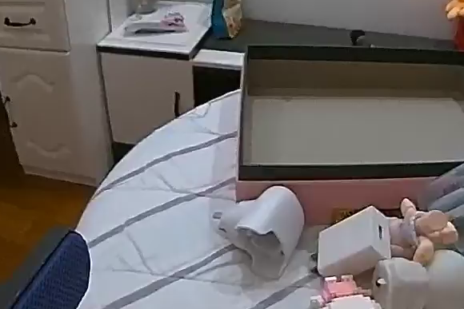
Input: From this vantage point, how far off is the shallow box at (x=351, y=127)?
Output: 52.5 centimeters
Input: Planning a pinch grasp: is the white charger cube at (x=351, y=246) narrower than the 4 centimeters finger gap? True or false?
Output: False
Input: What's the z-distance of the white charger cube at (x=351, y=246) from the camera?
Output: 33.0 centimeters
Input: Estimate how far the shallow box at (x=351, y=127) lies from the white charger cube at (x=351, y=246) in the physical scene.
Output: 20.8 centimeters
